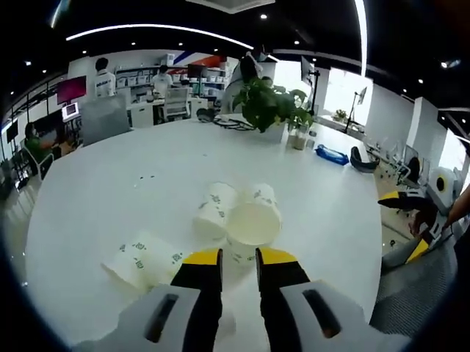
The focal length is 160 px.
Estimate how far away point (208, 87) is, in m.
4.85
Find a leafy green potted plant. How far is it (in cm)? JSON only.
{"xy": [266, 106], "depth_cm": 58.0}
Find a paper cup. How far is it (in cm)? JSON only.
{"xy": [209, 223], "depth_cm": 22.4}
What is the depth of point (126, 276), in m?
0.11
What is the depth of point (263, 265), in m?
0.08
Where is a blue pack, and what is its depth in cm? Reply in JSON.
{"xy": [325, 153], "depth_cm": 63.4}
